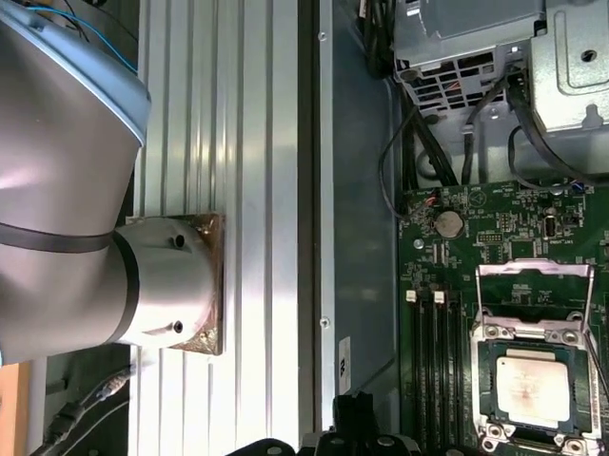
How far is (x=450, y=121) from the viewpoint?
0.296 m

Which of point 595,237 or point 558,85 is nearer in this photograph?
point 558,85

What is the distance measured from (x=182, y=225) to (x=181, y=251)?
3.2 centimetres

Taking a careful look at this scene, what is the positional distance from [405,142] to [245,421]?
1.046 ft

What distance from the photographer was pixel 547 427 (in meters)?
0.249

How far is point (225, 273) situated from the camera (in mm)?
409

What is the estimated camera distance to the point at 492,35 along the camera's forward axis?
0.210 m

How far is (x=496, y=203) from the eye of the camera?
0.894 feet

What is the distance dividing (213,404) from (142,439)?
12.6cm

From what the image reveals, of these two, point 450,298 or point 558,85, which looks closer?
point 558,85

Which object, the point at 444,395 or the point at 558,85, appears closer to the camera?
the point at 558,85

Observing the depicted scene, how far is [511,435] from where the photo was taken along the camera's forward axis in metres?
0.259

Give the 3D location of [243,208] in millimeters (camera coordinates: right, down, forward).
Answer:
(-63, -27, 400)

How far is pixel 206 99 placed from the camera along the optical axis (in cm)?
42.1

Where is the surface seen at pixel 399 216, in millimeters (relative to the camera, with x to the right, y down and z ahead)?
(76, -14, 298)

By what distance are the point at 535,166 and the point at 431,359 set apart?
0.161 metres

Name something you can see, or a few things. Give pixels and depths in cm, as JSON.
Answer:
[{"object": "cpu cover", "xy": [534, 266], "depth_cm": 26.1}]

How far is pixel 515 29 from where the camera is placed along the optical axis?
0.203m
